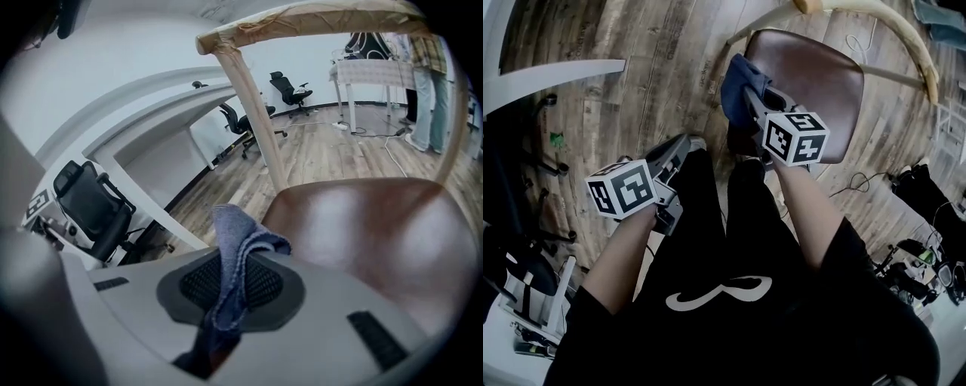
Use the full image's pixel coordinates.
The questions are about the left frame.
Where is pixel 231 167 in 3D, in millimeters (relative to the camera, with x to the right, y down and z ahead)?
(-56, -329, 1432)

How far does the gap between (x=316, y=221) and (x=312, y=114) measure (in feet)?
9.086

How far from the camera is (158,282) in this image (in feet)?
0.140

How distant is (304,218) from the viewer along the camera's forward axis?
0.466 feet

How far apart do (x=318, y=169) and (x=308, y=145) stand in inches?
18.19

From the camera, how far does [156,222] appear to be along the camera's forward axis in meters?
1.188

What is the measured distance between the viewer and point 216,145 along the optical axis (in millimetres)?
1759

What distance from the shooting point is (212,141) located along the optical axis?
1.702m

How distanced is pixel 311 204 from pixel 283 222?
5.0 cm

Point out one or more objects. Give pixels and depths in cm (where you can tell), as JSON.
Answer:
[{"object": "glossy seat", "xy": [369, 225]}, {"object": "cloth", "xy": [237, 256], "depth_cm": 8.4}, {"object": "person", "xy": [427, 82]}]

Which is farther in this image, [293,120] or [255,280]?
[293,120]

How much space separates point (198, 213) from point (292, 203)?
3.180 feet

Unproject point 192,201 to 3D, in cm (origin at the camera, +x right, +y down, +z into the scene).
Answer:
(-49.8, 8.5, 125.9)

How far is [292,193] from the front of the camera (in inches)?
7.21

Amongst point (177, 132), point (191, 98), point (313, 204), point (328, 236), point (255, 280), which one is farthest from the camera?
point (177, 132)

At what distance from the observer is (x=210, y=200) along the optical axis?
1099 mm

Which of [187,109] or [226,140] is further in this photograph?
[226,140]

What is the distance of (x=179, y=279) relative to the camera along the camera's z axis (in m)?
0.049
